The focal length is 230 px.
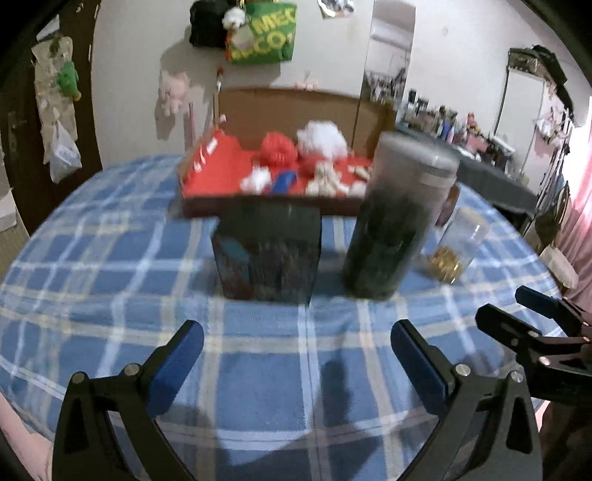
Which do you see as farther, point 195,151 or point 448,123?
point 448,123

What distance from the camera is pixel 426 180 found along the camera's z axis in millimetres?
109

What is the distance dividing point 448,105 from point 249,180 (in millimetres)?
1715

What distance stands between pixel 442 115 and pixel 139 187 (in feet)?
5.411

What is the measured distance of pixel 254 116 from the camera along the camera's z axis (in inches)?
14.95

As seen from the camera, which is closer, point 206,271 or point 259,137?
point 206,271

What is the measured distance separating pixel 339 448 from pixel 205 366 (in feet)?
0.330

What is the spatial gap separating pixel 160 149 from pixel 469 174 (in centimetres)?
173.2

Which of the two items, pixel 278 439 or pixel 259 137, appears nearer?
pixel 278 439

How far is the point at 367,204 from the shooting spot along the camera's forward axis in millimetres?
152

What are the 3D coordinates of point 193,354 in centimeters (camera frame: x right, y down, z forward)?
(-4.8, 4.5, 9.0)

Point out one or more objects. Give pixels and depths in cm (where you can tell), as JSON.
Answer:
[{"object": "pink plush toy", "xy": [170, 92], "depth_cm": 84.9}, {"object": "red fluffy pom-pom", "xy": [276, 149], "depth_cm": 34.3}, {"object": "green tote bag", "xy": [265, 35]}, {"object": "blue roll", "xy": [283, 181], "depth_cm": 28.9}, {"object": "white fluffy pom-pom", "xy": [320, 137], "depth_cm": 36.4}, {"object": "round table", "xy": [110, 259], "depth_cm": 18.3}]

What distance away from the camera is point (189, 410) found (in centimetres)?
10.5

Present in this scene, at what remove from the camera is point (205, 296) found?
17.0 cm

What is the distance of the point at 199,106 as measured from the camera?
1.017 m

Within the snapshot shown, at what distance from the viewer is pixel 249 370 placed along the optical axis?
5.23 inches

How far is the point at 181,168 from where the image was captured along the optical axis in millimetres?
205

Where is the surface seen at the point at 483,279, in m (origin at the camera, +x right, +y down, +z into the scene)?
(0.238, 0.029, 0.216)
